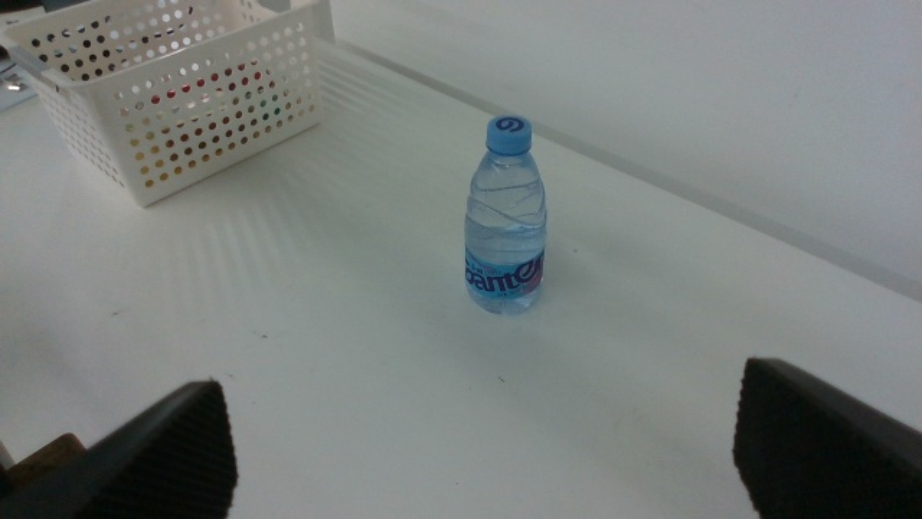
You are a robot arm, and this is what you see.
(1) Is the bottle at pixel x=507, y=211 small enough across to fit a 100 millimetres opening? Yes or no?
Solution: Yes.
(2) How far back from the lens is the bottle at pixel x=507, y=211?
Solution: 47.8 centimetres.
